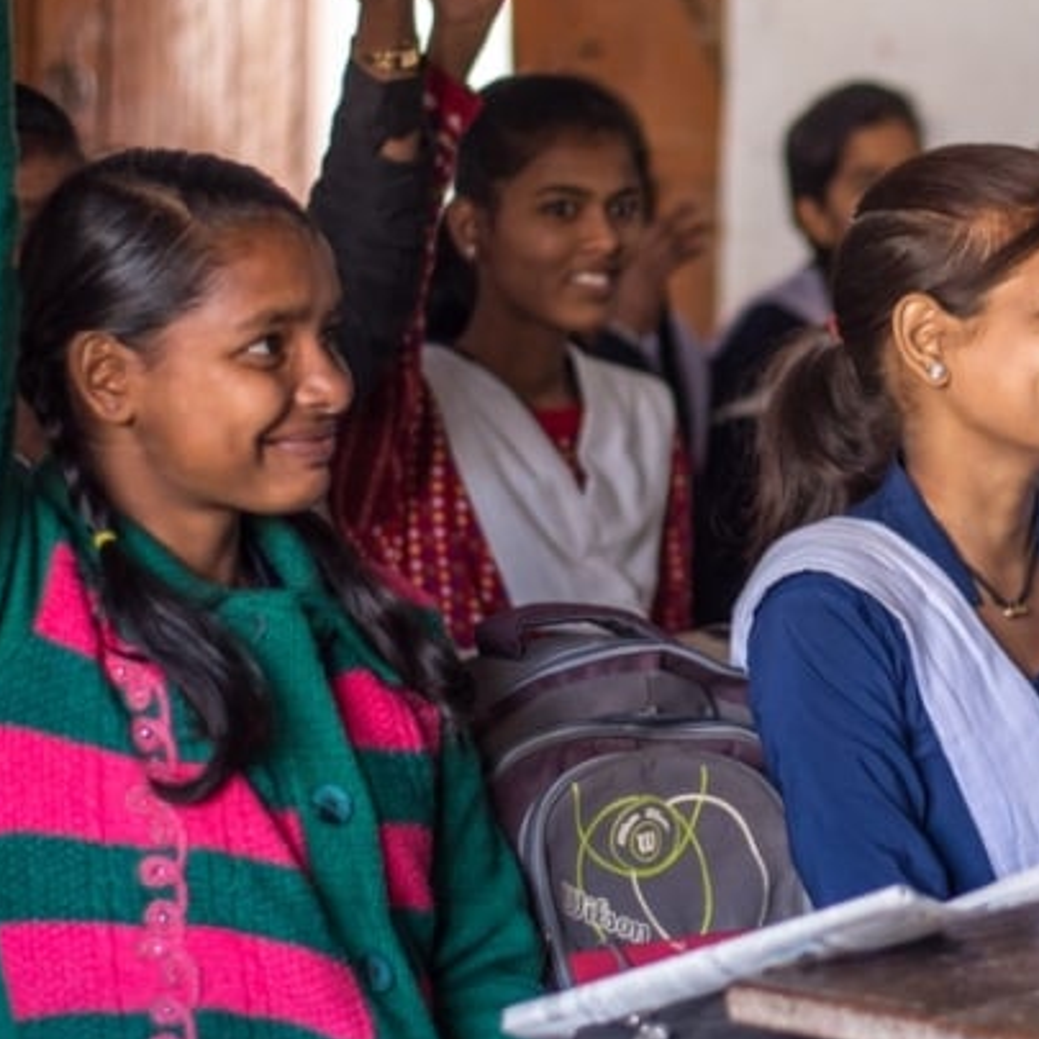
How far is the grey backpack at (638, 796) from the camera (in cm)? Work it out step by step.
Edge pixels: (556, 604), (660, 958)
True size ≈ 31.2 cm
Size in the image = √((660 - 556)² + (958 - 604)²) = 369 px
Focal length ≈ 3220 px
Distance from the camera = focal length × true size / size in the image = 3220 × 31.2 / 369 = 272.3 cm
